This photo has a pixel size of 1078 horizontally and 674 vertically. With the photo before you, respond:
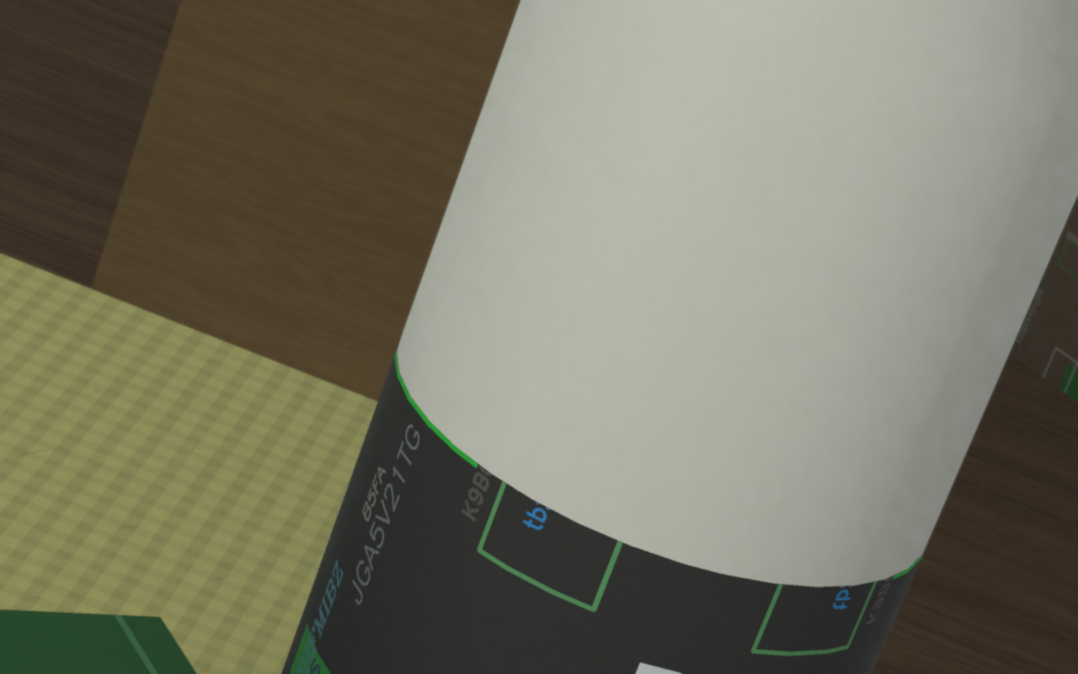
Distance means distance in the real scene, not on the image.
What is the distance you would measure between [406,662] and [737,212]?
0.295ft

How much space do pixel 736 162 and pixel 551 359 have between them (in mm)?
42

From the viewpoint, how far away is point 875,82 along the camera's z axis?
45.1 centimetres

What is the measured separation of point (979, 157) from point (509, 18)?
160.1 centimetres

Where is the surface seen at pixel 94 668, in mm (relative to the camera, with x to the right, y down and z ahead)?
(-72, 54, 539)

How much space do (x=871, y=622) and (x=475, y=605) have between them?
0.061 m

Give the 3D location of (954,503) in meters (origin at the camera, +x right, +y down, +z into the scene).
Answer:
(0.371, 0.148, 2.966)

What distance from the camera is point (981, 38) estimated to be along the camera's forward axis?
45.5 cm

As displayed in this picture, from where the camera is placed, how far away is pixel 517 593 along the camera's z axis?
1.593ft

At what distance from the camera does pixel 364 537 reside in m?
0.507

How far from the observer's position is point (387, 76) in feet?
6.810

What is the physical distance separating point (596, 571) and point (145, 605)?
0.279 m

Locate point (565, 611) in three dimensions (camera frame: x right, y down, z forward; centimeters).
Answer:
(0.4, 4.0, 48.4)

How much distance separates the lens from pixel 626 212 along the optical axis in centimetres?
46.5

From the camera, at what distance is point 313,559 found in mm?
789

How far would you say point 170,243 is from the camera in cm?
213.8

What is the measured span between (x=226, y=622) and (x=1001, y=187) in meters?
0.324

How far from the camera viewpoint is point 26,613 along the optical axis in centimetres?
54.7
